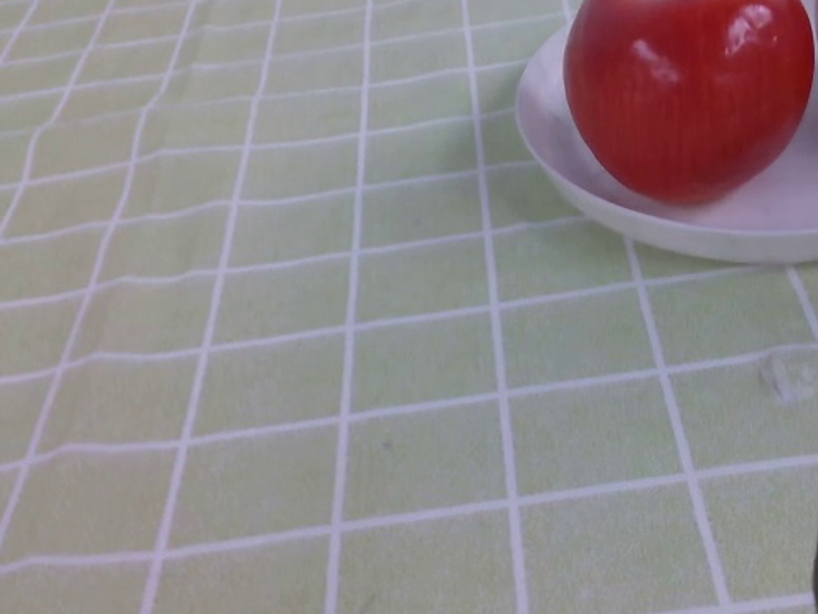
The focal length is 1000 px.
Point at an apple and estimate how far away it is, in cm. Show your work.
Position in the image: (690, 43)
Endpoints: (577, 128), (807, 13)
Apparent size = sqrt((807 - 577)^2 + (128 - 13)^2) = 257 px
Physical size ≈ 8.0 cm
Distance from the camera = focal length * physical size / apparent size = 1000 * 8.0 / 257 = 31.1 cm
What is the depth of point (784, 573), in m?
0.25
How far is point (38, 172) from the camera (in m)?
0.42
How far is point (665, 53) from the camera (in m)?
0.30
